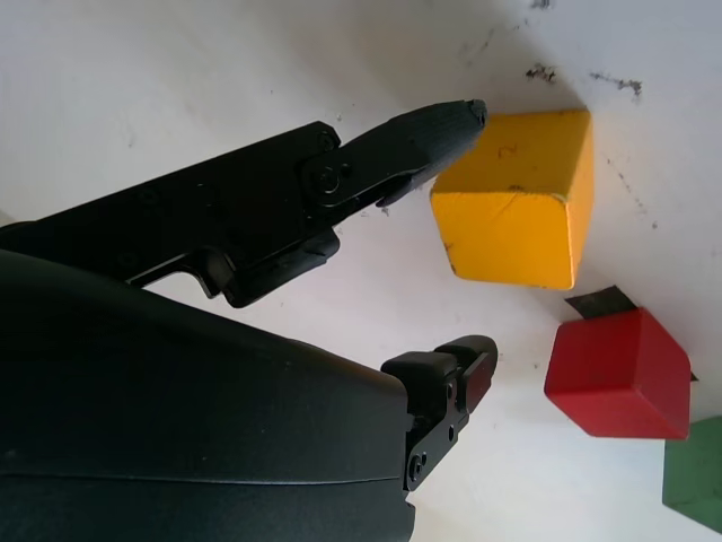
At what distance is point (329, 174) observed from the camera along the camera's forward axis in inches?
3.61

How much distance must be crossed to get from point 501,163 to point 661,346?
0.460ft

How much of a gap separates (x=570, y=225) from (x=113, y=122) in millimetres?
302

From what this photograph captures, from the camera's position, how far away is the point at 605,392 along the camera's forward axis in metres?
0.20

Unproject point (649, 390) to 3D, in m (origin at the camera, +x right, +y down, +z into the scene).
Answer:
(0.126, 0.053, 0.198)

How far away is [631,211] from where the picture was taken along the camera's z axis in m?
0.18

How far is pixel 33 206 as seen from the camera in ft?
1.66

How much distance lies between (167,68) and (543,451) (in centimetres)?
41.0

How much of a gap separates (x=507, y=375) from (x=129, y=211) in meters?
0.30

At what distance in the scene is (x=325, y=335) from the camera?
1.366 feet

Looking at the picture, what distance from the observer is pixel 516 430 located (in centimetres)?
38.7

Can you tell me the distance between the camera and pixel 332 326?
15.62 inches

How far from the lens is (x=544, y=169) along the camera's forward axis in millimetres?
140

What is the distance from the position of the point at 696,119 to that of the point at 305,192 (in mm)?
140

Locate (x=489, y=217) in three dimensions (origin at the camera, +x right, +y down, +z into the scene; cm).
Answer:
(4.0, -1.8, 14.9)

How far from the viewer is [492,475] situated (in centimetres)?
49.8

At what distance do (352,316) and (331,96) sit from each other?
198 millimetres

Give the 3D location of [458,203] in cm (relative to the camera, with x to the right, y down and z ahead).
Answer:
(3.0, -2.3, 15.0)

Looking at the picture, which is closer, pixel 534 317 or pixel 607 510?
pixel 534 317

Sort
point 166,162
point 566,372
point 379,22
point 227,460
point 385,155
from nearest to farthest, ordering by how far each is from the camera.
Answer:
1. point 227,460
2. point 385,155
3. point 379,22
4. point 566,372
5. point 166,162

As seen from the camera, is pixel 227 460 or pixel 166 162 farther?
pixel 166 162

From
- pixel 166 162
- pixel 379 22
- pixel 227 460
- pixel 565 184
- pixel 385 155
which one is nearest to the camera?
pixel 227 460

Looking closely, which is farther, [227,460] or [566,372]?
[566,372]
